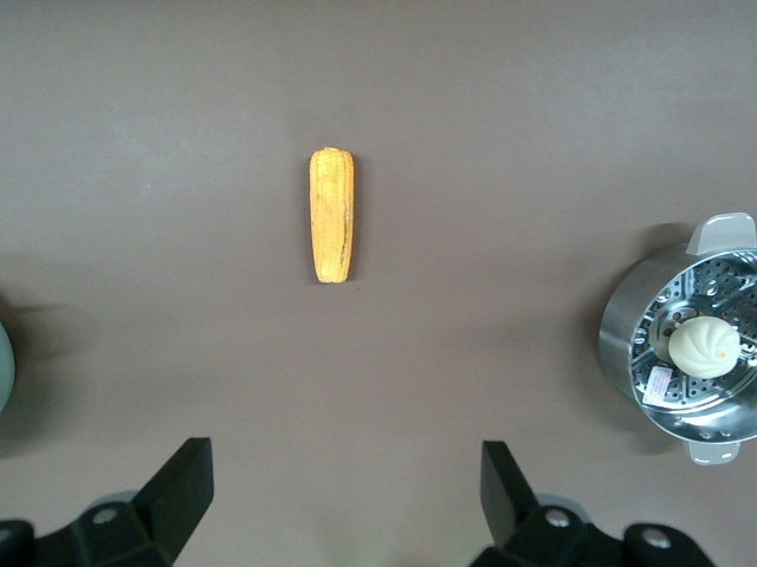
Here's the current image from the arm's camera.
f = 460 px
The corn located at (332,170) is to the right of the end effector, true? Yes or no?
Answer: no
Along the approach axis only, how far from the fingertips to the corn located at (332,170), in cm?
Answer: approximately 36.2 cm
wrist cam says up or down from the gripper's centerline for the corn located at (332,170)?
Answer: up
